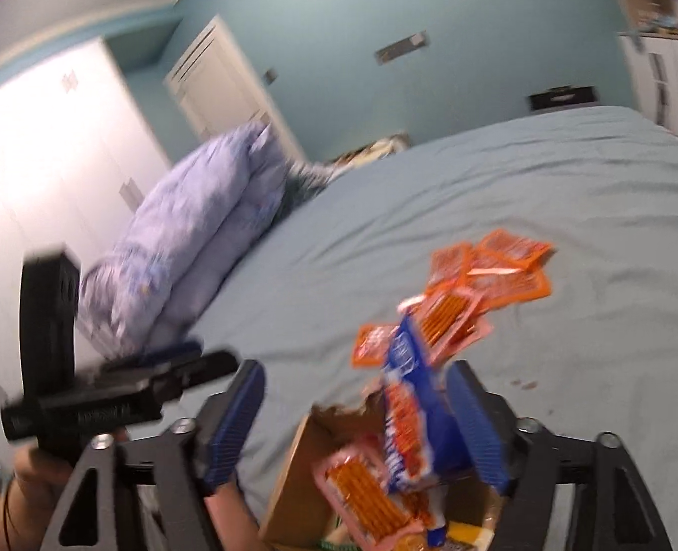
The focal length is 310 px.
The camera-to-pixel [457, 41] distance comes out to 4.4 feet.
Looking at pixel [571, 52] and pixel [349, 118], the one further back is pixel [349, 118].
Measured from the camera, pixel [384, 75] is 5.6 feet away.
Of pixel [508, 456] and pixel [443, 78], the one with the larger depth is pixel [443, 78].
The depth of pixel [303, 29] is 5.5 feet.
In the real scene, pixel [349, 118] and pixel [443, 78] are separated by 2.4 feet, point to point.
